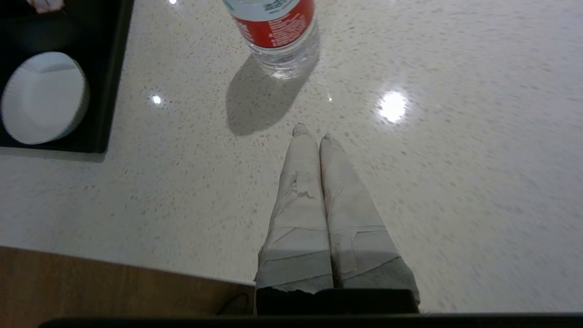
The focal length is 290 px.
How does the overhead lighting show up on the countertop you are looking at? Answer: It shows up as bright, glaring spots reflected on the shiny surface.
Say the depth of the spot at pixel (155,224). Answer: 29.0 cm.
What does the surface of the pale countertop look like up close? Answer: It is covered in fine speckles and has a glossy finish.
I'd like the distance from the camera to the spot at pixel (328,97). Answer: 27.3 cm.
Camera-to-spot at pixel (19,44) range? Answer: 30.2 cm.
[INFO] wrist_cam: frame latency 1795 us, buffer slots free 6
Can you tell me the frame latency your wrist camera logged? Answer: The logged frame latency was 1795 us.
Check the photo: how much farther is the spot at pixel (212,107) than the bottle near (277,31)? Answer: 9.0 cm.
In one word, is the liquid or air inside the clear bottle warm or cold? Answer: Unknown
